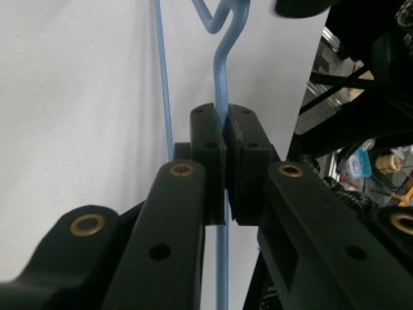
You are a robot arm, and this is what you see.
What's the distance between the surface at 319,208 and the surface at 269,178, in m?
0.017
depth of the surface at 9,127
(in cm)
16.1
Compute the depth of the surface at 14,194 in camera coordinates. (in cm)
15.5
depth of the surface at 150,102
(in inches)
8.4
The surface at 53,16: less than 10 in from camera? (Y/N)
Y
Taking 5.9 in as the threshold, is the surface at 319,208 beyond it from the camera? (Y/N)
N
